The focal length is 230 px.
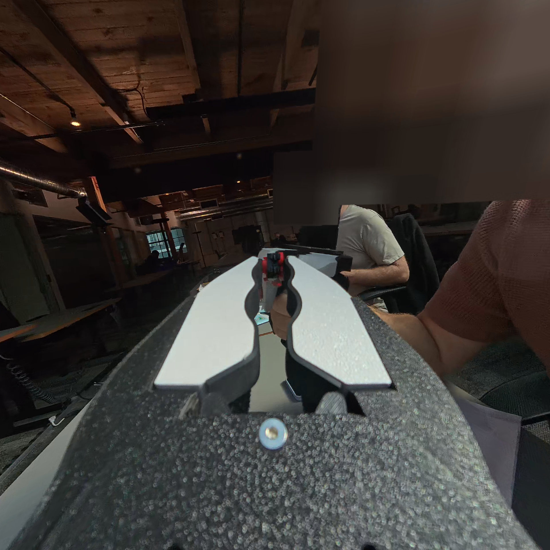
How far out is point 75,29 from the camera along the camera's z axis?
2.318m

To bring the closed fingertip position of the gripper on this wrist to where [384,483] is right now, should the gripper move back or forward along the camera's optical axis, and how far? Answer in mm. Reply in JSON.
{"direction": "back", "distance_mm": 101}

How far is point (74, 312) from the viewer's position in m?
2.445

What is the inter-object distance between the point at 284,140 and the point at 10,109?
164.84 inches

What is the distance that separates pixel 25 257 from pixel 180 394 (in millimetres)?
6371

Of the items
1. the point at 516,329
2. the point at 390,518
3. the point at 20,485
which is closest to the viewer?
the point at 390,518

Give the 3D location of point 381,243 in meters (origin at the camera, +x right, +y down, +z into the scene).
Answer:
(0.461, -0.137, 0.998)

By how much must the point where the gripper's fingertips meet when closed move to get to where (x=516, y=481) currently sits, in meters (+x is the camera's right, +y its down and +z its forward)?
(0.260, 0.231, 0.104)

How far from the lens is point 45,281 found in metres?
4.546

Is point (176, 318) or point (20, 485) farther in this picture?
point (20, 485)

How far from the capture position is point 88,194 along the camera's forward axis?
4.505 meters

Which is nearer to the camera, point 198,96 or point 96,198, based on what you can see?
point 198,96

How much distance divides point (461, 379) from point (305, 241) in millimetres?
1635

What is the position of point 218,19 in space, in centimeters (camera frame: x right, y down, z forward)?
(-61.0, -277.4, 250.1)

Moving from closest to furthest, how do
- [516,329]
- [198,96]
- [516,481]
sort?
[516,481], [516,329], [198,96]

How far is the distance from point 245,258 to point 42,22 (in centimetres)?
326.9

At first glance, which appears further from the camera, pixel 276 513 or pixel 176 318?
pixel 176 318

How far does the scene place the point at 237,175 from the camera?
498.8cm

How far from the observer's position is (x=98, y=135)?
13.626 feet

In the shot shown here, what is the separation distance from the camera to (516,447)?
0.910 ft

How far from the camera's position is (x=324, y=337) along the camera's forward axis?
0.253 ft

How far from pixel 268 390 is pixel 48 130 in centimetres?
540.3

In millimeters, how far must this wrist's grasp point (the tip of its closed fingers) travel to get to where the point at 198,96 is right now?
4163

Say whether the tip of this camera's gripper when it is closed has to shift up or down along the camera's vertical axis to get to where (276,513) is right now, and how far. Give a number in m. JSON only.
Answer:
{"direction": "down", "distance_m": 0.050}

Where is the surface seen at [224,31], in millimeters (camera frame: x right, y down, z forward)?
(-583, -2804, 2662)

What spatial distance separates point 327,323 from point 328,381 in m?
0.022

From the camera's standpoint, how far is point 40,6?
80.91 inches
